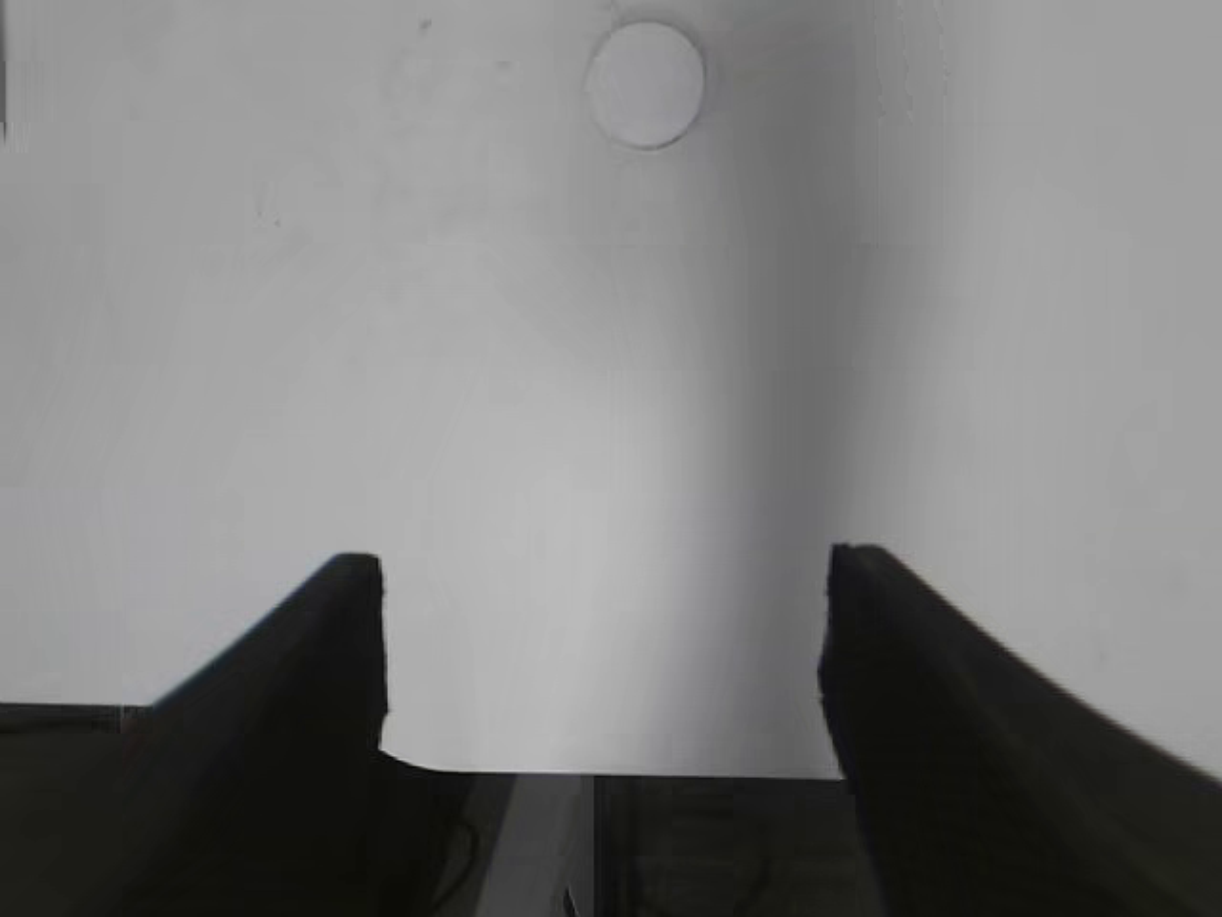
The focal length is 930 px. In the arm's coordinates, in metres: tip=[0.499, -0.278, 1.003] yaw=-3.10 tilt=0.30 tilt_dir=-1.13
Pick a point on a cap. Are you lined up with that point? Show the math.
Cap: at (648, 81)
Going straight down, the gripper lands at: (668, 405)
Offset right in the picture ≈ -0.007 m
Offset up in the picture ≈ 0.109 m
Picture right, in the arm's axes = (cos(yaw), sin(yaw)) = (cos(-3.10), sin(-3.10)) = (-0.999, -0.042)
Picture up, in the arm's axes = (-sin(yaw), cos(yaw)) = (0.042, -0.999)
Move = offset right × picture right + offset up × picture up = -0.007 × (-0.999, -0.042) + 0.109 × (0.042, -0.999) = (0.012, -0.109) m
Target = tip + move = (0.499, -0.278) + (0.012, -0.109) = (0.511, -0.387) m
Length of the move = √(0.012² + (-0.109)²) = 0.110 m
Lined up (within 0.02 m)? 0.110 ≥ 0.02, so no
